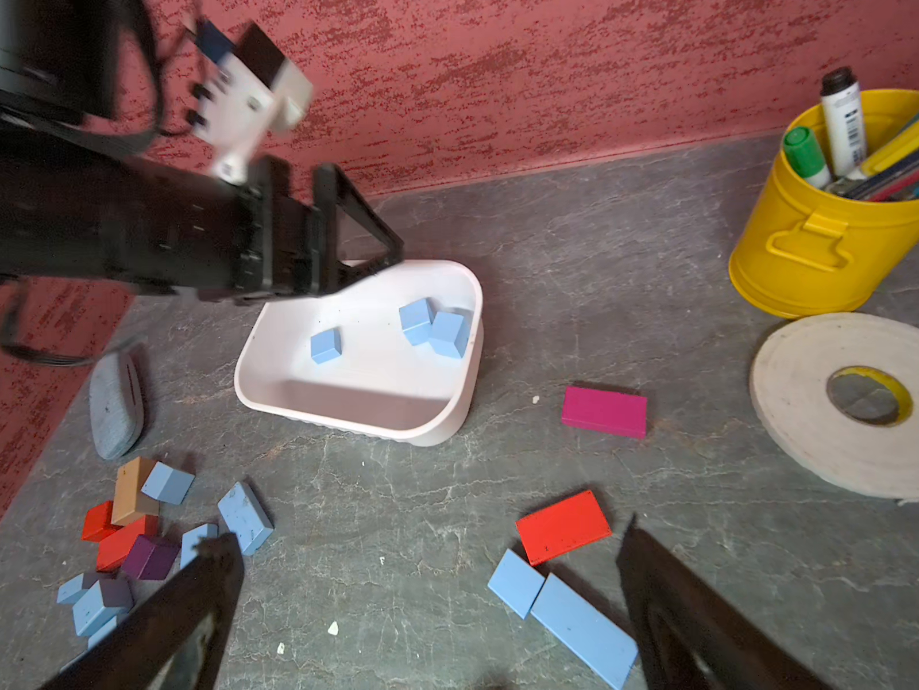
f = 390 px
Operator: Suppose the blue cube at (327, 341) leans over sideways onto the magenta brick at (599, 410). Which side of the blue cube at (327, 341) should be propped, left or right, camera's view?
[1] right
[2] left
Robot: [1]
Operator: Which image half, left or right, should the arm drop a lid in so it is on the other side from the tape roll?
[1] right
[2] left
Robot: [2]
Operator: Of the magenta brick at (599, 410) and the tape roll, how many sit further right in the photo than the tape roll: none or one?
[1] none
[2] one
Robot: [1]
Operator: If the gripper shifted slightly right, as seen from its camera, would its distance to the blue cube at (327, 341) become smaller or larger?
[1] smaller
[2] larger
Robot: [2]
